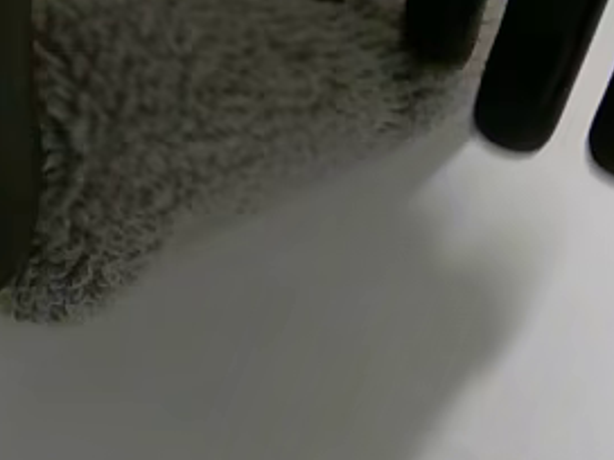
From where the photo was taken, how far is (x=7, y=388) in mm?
125

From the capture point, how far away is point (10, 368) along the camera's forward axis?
0.418ft

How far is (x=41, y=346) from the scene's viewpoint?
133 millimetres

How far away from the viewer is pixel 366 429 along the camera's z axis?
0.497 ft

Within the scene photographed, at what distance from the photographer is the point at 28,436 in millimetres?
122

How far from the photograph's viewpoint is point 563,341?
19.3cm
